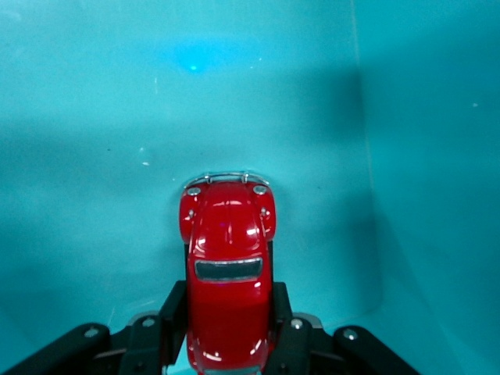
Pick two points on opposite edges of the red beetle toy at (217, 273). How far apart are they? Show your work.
True span ≈ 3.7 cm
Endpoints: (186, 273), (272, 273)
Apparent span = 272 - 186 = 86 px
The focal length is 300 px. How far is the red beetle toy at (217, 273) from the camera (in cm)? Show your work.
Depth = focal length · true span / apparent span = 300 · 3.7 / 86 = 12.9 cm
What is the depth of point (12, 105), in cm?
12.8
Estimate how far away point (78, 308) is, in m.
0.174
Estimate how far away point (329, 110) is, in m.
0.148
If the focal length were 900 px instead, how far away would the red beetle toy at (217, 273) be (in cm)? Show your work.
Depth = focal length · true span / apparent span = 900 · 3.7 / 86 = 38.7 cm
